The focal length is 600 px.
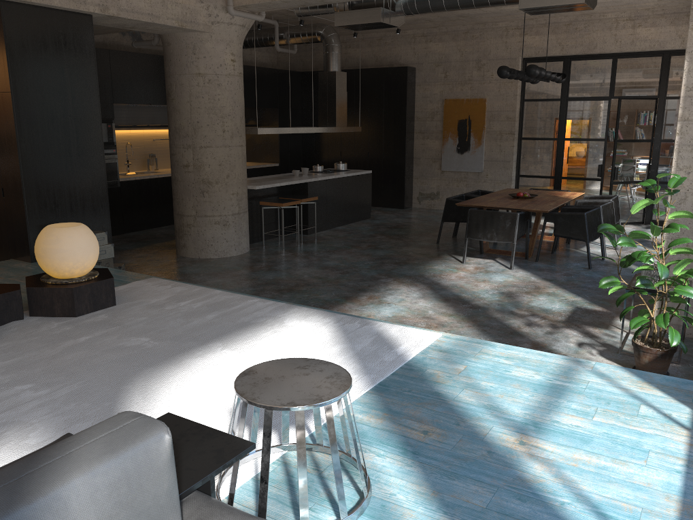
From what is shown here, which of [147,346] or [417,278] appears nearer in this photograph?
[147,346]

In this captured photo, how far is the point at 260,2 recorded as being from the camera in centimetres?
746

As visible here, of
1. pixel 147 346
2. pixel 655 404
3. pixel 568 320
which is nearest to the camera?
pixel 655 404

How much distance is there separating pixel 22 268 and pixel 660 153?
1051 centimetres

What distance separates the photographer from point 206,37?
790 cm

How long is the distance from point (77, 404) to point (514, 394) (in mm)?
2318

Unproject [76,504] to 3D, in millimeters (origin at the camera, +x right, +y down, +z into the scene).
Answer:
(-587, 530, 1311)

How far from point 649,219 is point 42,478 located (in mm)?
11935

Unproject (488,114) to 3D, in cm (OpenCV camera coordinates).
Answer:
(291, -298, 1235)

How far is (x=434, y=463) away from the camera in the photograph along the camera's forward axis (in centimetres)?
261

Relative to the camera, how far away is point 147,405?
313cm

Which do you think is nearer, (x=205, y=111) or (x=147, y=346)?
(x=147, y=346)

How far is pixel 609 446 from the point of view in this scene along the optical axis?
9.03 feet

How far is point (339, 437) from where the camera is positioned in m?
2.82

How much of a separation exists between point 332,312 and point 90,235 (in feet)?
6.48

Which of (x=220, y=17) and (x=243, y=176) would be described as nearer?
(x=220, y=17)

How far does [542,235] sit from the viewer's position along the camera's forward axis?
8.23 meters

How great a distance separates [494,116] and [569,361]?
9425 millimetres

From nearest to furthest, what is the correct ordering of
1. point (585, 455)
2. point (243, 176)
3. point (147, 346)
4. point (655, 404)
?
point (585, 455) → point (655, 404) → point (147, 346) → point (243, 176)

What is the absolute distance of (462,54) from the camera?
40.7 ft

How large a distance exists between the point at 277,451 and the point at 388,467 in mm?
501

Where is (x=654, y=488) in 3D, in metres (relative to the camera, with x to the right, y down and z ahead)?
(1.25, 0.92, 2.44)

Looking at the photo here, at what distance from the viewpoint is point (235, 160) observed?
8481mm
